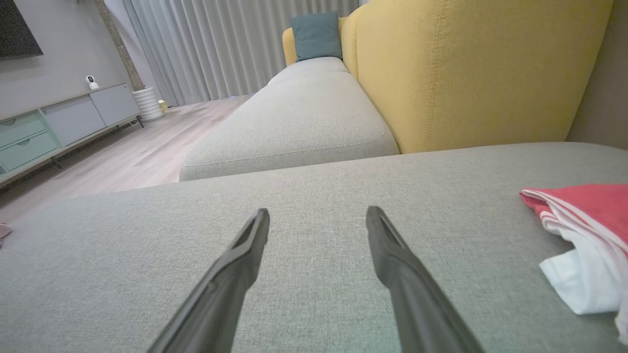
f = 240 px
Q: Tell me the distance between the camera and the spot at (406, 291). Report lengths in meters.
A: 0.07 metres
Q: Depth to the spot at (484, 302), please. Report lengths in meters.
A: 0.16 metres
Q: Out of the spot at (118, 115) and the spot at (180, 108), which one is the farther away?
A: the spot at (180, 108)
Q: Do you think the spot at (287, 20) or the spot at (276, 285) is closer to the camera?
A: the spot at (276, 285)
